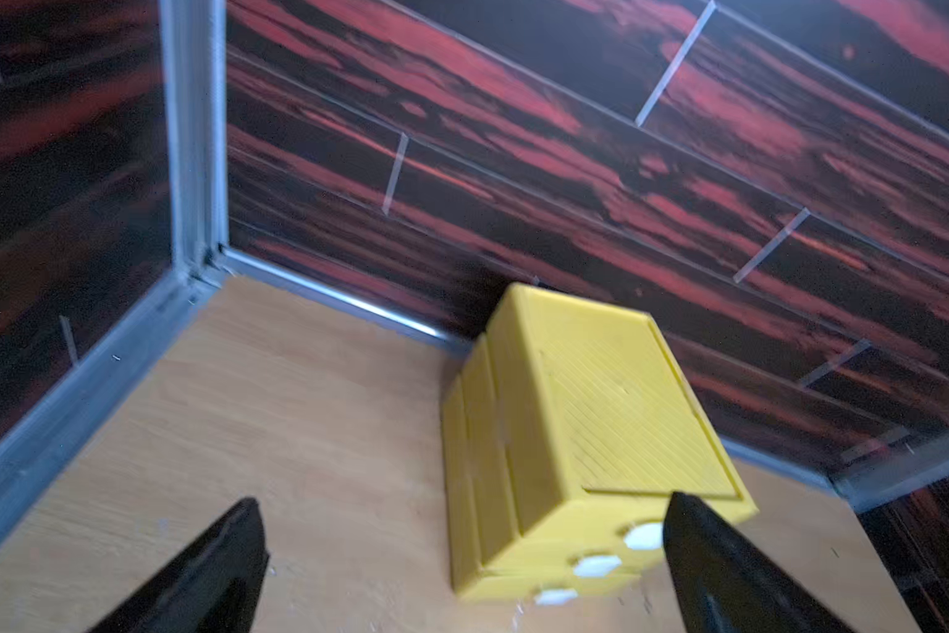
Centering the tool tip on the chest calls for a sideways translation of 105 mm to the right.
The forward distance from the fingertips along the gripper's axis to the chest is 187 mm.
